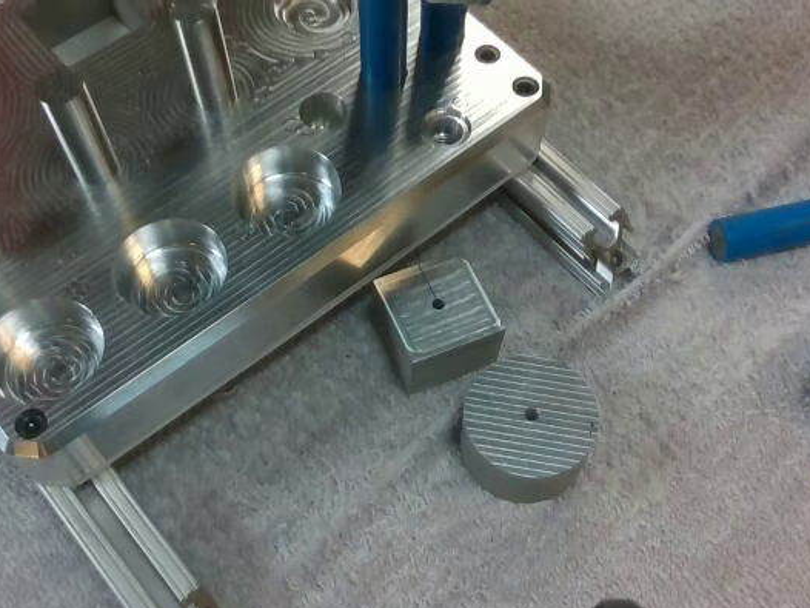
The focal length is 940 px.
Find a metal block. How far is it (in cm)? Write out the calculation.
Location: (444, 330)
Endpoints: (420, 265), (460, 375)
Size in pixels = sqrt((460 - 420)^2 + (375 - 265)^2) = 117 px
Physical size: about 4.6 cm
Depth = focal length * physical size / size in pixels = 940 * 4.6 / 117 = 37.0 cm
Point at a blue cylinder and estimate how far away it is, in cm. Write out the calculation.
Location: (379, 31)
Endpoints: (361, 45), (405, 45)
Size in pixels = 405 - 361 = 44 px
Physical size: about 1.7 cm
Depth = focal length * physical size / size in pixels = 940 * 1.7 / 44 = 36.3 cm
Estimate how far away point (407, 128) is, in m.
0.36
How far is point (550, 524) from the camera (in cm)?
35.3
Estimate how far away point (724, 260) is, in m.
0.40
